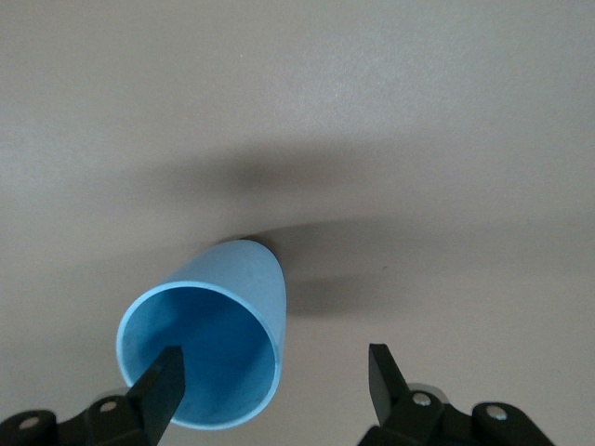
The distance from the fingertips to the cup is 110 millimetres.
